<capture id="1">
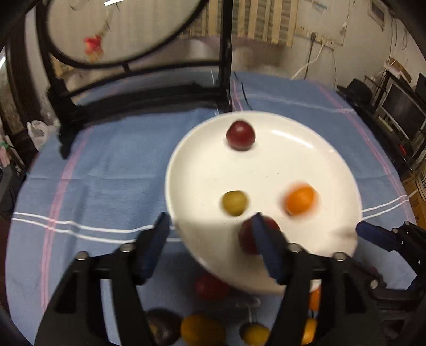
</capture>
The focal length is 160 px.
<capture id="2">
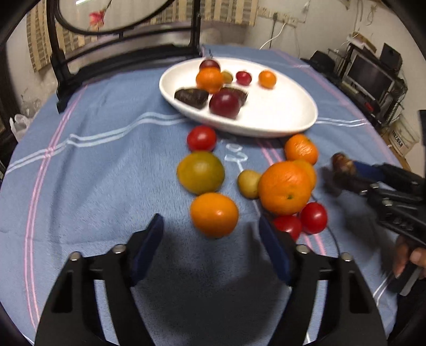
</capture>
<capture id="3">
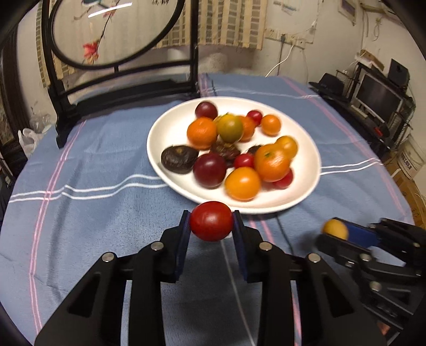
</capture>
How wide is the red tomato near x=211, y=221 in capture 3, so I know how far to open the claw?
3.0 cm
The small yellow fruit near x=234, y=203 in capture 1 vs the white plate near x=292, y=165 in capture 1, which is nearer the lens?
The small yellow fruit
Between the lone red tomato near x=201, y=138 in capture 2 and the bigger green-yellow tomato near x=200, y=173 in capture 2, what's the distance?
4.8 cm
